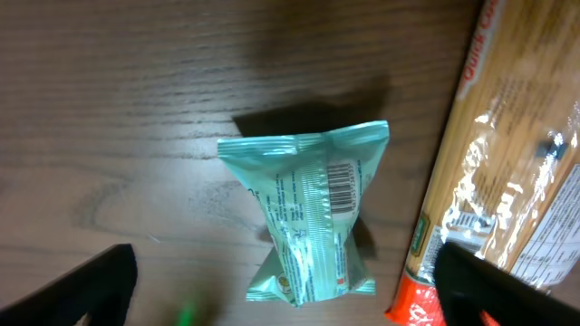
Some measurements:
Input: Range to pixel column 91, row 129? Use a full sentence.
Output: Along the camera's viewing axis, pixel column 91, row 129 is 174 millimeters out.
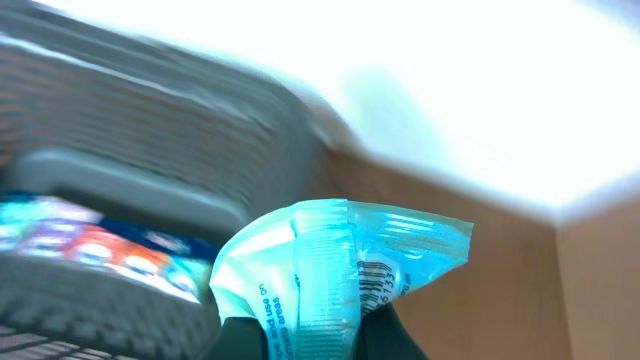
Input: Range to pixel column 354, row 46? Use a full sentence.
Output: Along the camera's viewing axis, pixel column 354, row 46 is 436 millimeters out.
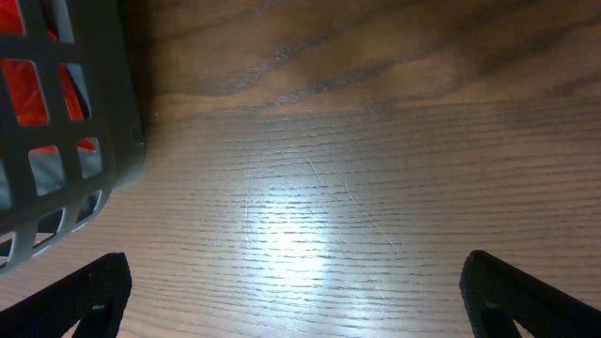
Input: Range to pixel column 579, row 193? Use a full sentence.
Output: Along the camera's viewing axis, pixel column 579, row 193 is 146 millimeters out.
